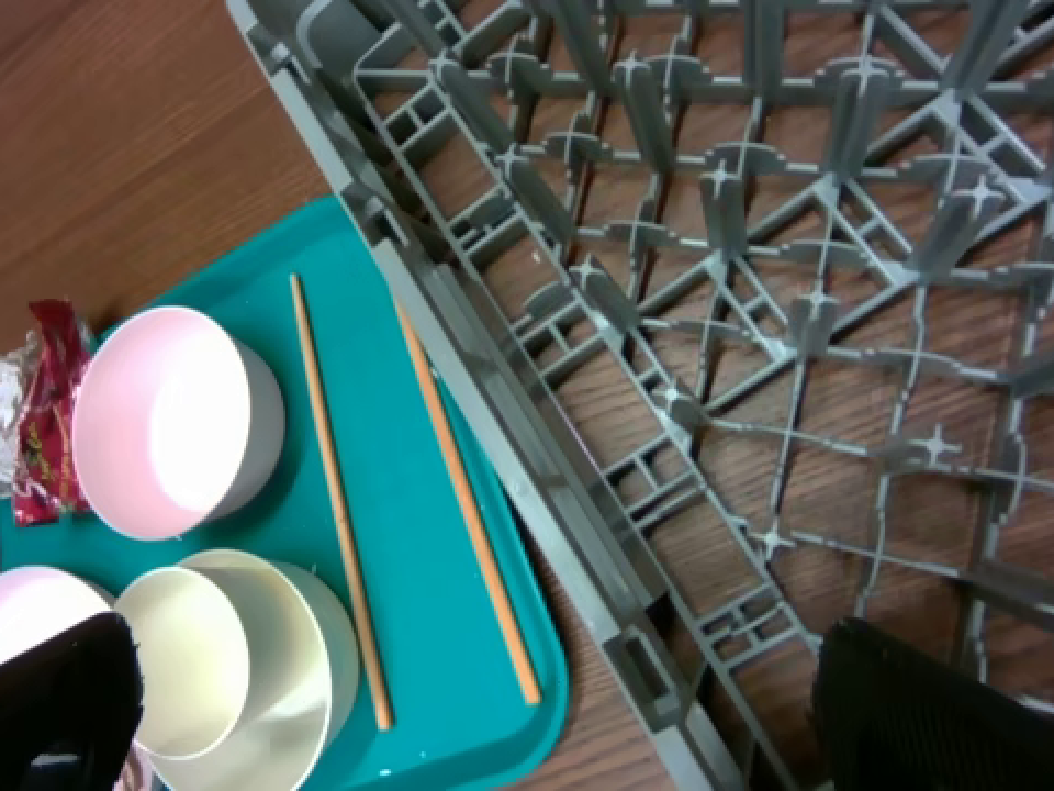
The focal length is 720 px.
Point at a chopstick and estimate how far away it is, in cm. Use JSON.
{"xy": [301, 315], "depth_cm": 39.2}
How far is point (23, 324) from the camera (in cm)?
48.4
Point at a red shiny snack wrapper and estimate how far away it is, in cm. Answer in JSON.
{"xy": [49, 495], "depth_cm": 41.1}
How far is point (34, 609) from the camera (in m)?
0.43
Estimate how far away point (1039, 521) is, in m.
0.25
